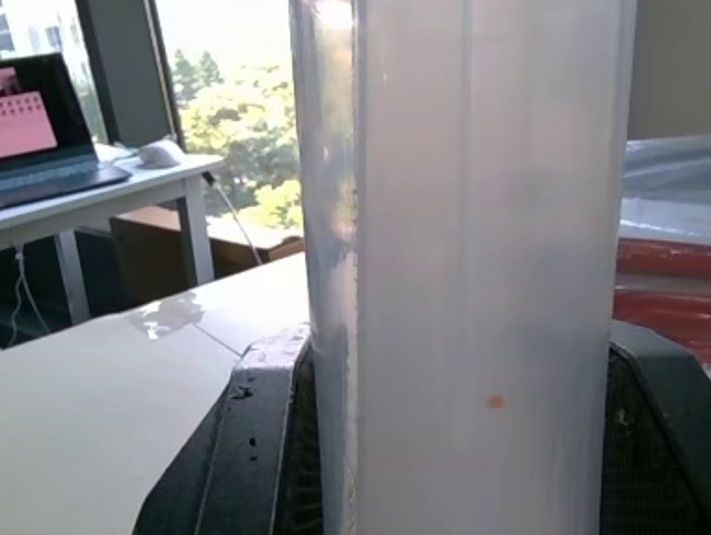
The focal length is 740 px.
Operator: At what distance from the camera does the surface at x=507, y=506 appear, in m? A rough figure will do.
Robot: 0.07 m
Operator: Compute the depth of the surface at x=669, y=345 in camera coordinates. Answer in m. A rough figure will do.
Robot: 0.08 m
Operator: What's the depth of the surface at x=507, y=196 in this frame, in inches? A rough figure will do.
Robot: 3 in
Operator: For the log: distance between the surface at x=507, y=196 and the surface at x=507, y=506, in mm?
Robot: 31 mm
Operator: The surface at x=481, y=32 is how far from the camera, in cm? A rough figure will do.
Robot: 7 cm
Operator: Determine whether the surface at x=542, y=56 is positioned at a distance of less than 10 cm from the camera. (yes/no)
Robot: Yes
